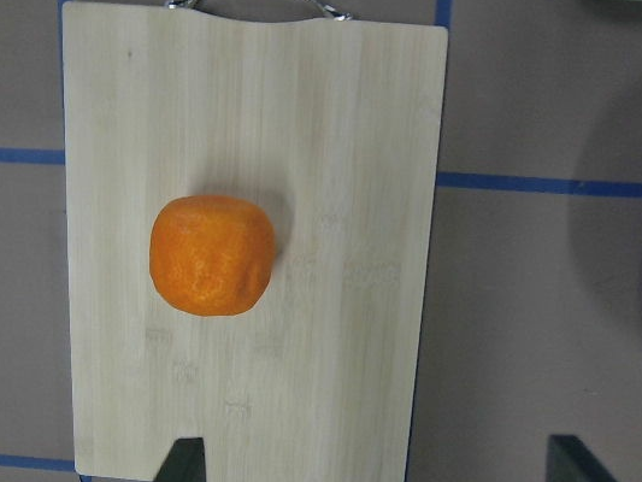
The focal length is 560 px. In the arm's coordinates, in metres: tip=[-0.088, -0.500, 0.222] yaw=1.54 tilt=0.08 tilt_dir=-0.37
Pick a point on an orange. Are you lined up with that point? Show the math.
Orange: pixel (212, 257)
Where the gripper would land: (355, 276)
Gap right in the image ≈ -0.081 m
Gap up in the image ≈ 0.029 m
Image right, in the arm's axes = (cos(yaw), sin(yaw)) = (cos(1.54), sin(1.54)) = (0.031, 1.000)
Image up, in the arm's axes = (-sin(yaw), cos(yaw)) = (-1.000, 0.031)
Move = gap right × image right + gap up × image up = -0.081 × (0.031, 1.000) + 0.029 × (-1.000, 0.031) = (-0.032, -0.080) m
Target = tip + move = (-0.088, -0.500) + (-0.032, -0.080) = (-0.120, -0.580) m
Distance to move = √((-0.032)² + (-0.080)²) = 0.086 m
Lined up (within 0.02 m)? 0.086 ≥ 0.02, so no
